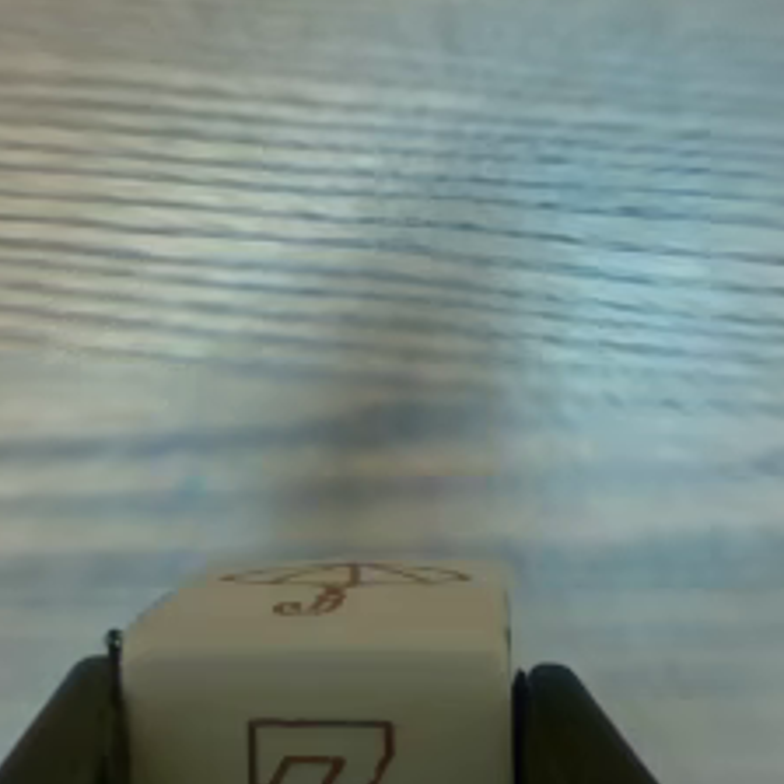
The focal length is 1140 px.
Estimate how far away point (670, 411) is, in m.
0.197
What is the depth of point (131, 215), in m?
0.205
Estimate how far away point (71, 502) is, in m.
0.203
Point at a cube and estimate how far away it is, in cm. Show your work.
Pixel: (316, 684)
Edges: (131, 756), (509, 756)
Size in pixels = 509 - 131 = 378 px
Physical size ≈ 2.6 cm
Depth = focal length · physical size / size in pixels = 1140 · 2.6 / 378 = 7.8 cm
